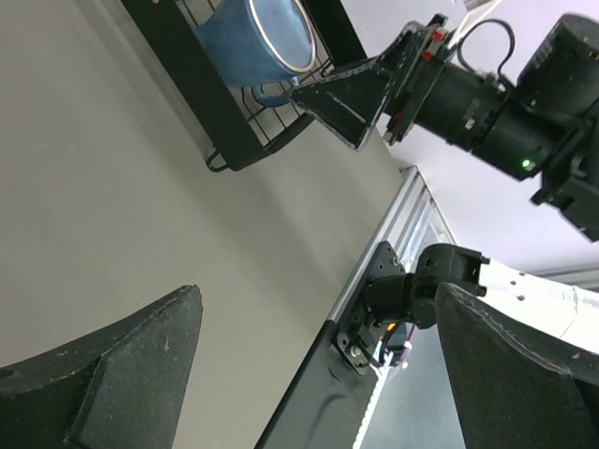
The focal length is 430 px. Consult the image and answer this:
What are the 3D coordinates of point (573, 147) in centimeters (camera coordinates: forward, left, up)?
(32.5, -21.1, 5.9)

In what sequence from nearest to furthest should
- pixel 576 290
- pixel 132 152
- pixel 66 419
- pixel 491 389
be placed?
1. pixel 66 419
2. pixel 491 389
3. pixel 132 152
4. pixel 576 290

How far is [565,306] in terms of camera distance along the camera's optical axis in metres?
0.44

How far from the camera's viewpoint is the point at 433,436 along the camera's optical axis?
63.2cm

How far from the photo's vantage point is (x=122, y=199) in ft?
1.16

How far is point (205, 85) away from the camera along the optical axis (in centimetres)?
37.8

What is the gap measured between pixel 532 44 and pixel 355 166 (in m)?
0.30

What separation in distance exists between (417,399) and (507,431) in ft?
1.93

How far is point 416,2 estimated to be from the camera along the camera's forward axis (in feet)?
2.07

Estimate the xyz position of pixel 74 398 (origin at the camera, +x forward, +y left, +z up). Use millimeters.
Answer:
(74, 39, -30)

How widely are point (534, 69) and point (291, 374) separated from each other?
354 mm

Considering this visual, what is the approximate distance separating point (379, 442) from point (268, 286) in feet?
0.86

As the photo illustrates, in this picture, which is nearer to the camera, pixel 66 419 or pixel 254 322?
pixel 66 419

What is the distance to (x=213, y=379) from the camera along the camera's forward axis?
1.241ft

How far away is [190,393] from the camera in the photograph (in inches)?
14.14

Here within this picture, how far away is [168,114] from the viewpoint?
406 mm

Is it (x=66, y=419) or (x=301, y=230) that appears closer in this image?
(x=66, y=419)

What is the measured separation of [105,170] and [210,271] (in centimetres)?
12.5

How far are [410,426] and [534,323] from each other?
0.25 meters

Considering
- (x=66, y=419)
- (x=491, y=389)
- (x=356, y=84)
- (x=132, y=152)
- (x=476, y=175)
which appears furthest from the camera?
(x=476, y=175)

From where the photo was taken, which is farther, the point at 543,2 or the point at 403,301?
the point at 543,2

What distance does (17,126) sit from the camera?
1.005 ft

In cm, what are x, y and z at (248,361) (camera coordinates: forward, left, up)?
(41.2, 4.9, -13.1)
